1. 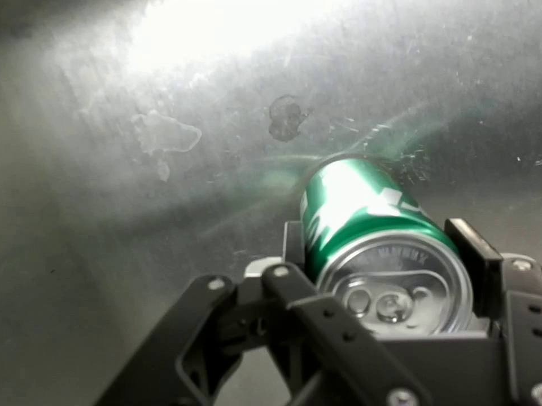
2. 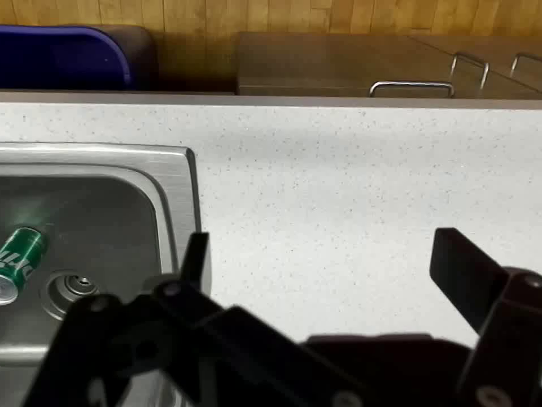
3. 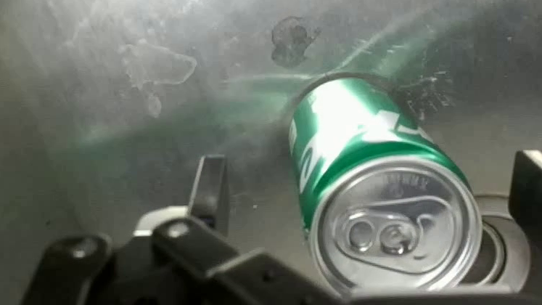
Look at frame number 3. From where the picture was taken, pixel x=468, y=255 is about 17.0 centimeters away.
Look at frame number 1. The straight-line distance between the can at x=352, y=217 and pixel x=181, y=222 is 12.6 centimeters.
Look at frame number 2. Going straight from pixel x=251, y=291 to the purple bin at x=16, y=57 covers 79.5 centimeters.
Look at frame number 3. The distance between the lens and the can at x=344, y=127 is 19.0 centimeters.
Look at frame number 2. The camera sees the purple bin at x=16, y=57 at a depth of 88.8 centimeters.
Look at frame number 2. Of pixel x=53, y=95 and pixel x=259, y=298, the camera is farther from pixel x=259, y=298.
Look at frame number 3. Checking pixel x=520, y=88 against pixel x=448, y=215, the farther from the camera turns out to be pixel x=520, y=88.
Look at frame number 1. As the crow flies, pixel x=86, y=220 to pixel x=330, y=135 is 14.2 centimeters.
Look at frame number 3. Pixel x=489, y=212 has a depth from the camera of 28.8 centimeters.
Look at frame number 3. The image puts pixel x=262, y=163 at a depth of 27.1 centimeters.
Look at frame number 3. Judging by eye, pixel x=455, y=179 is 16.3 centimeters from the camera.
